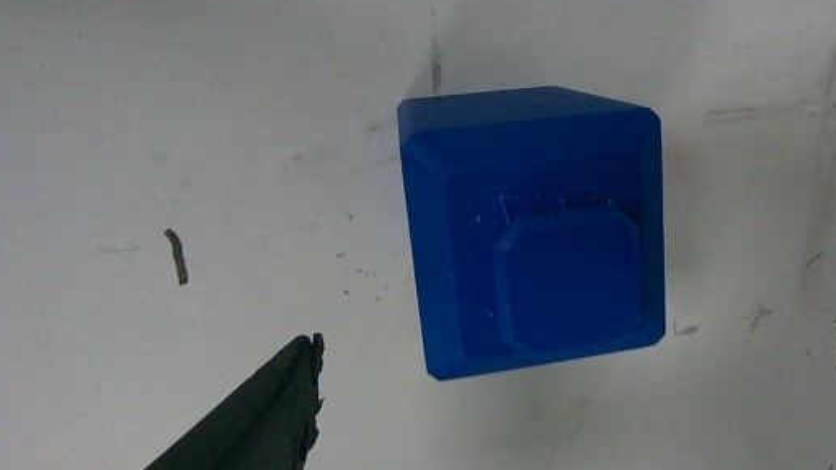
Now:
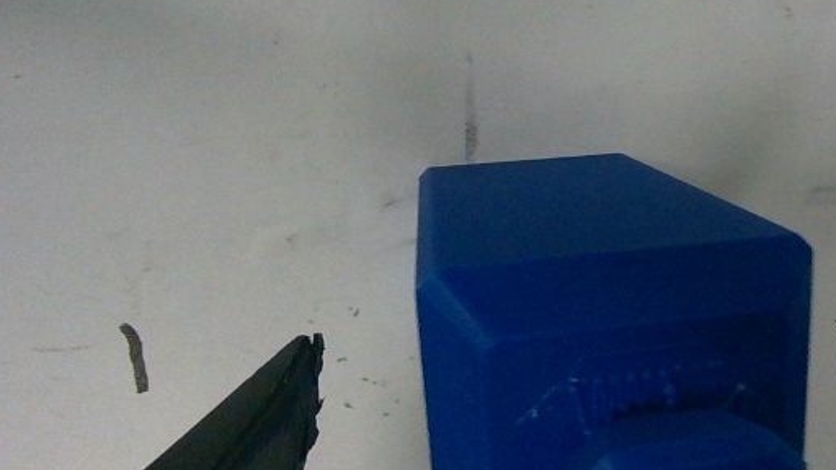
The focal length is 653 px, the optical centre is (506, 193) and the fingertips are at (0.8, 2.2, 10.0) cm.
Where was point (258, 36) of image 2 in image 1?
out of view
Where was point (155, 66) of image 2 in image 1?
[186, 23]
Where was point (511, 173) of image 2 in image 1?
[467, 97]
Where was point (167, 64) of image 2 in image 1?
[195, 22]
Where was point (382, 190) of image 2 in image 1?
[368, 118]
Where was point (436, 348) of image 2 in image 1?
[413, 184]
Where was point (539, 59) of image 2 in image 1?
[488, 13]
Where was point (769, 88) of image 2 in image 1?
[670, 33]
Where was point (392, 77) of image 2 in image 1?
[373, 29]
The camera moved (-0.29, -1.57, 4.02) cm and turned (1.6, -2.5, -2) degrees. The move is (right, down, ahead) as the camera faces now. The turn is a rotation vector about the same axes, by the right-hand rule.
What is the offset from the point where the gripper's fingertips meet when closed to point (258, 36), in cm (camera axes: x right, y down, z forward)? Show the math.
Match in image 1: out of view, so can't triangulate
Depth ≈ 12.9 cm
Right of the camera = (x − centre x) × depth / focal length = (258 − 506) × 12.9 / 653 = -4.9 cm
Down from the camera = (y − centre y) × depth / focal length = (36 − 193) × 12.9 / 653 = -3.1 cm
Offset = (right, down, depth) − fingertips = (-4.9, -3.1, 12.9) − (0.8, 2.2, 10.0) = (-5.7, -5.3, 2.9) cm
If I closed now, would that point be between the fingertips? no
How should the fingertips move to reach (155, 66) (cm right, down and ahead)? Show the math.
Match in image 1: (186, 23)
Lens distortion: small
Corrected for the turn = (186, 23) rotated by (-1.6, 2.5, 2) degrees = (228, 35)
Parallax in x = 228 − 155 = 73 px
Pixels from centre = 228 − 506 = -278 px
Depth = (focal length × move right − pixels from centre × move ahead) / parallax = (653 × (-0.29) − (-278) × 4.02) / 73 = (-189.37 − (-1117.56)) / 73 = 928.19 / 73 = 12.7 cm
Right of the camera = (x − centre x) × depth / focal length = (155 − 506) × 12.7 / 653 = -6.8 cm
Down from the camera = (y − centre y) × depth / focal length = (66 − 193) × 12.7 / 653 = -2.5 cm
Offset = (right, down, depth) − fingertips = (-6.8, -2.5, 12.7) − (0.8, 2.2, 10.0) = (-7.6, -4.7, 2.7) cm
If I closed now, would that point be between the fingertips? no
